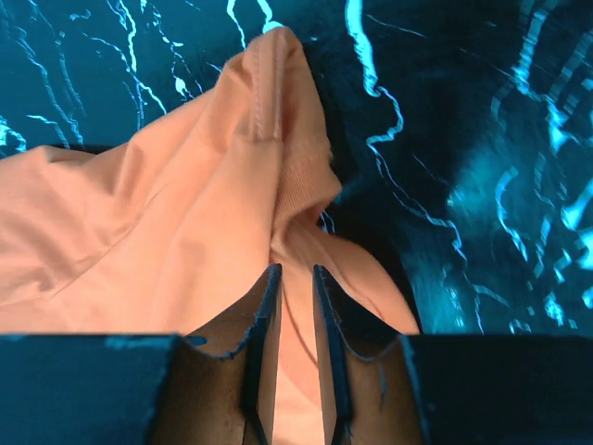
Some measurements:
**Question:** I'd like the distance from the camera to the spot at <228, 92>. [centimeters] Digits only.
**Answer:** 16.1

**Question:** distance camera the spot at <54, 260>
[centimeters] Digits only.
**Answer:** 24.4

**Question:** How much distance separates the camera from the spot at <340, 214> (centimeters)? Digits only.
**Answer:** 18.0

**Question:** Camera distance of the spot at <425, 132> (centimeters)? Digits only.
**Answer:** 15.6

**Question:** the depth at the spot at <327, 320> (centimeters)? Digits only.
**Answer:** 9.0

